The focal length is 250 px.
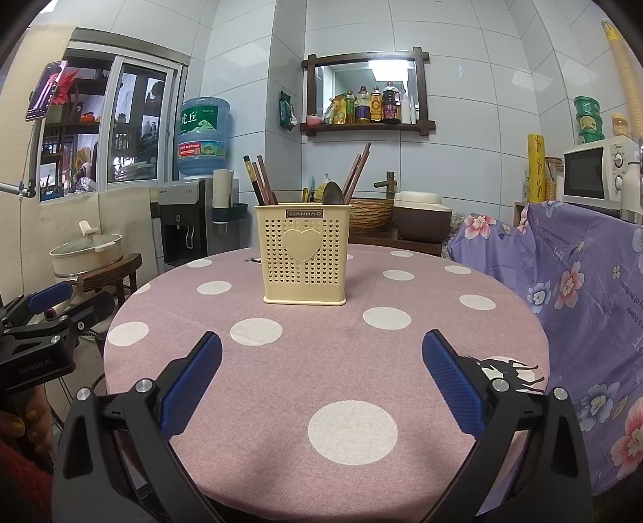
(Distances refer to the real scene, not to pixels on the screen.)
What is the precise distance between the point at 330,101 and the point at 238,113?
22.71 inches

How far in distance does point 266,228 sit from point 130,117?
126.7 cm

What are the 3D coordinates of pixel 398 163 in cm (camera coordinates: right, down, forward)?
(42.5, -54.1, 127.4)

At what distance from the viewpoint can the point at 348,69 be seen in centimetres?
120.5

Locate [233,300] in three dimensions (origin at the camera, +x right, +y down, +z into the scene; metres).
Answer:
(-0.148, 0.066, 0.403)

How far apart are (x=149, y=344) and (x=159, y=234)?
3.471 ft

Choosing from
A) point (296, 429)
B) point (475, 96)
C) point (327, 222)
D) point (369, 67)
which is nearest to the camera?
point (296, 429)

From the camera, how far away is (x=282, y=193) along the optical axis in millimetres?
1308

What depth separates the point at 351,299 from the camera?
0.42 metres

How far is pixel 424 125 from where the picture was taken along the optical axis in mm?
1114

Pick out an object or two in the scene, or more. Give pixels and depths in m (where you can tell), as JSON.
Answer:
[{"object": "microwave", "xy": [598, 177]}, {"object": "purple floral cloth", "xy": [586, 283]}, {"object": "spoon", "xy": [333, 192], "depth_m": 0.393}]

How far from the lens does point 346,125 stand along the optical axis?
1.22 meters

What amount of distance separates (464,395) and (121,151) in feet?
4.81

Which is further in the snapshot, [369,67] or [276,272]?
[369,67]

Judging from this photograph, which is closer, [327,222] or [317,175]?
[327,222]

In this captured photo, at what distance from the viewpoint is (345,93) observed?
3.891ft

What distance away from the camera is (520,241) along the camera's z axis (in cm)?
75.8

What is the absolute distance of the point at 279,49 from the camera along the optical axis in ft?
3.29
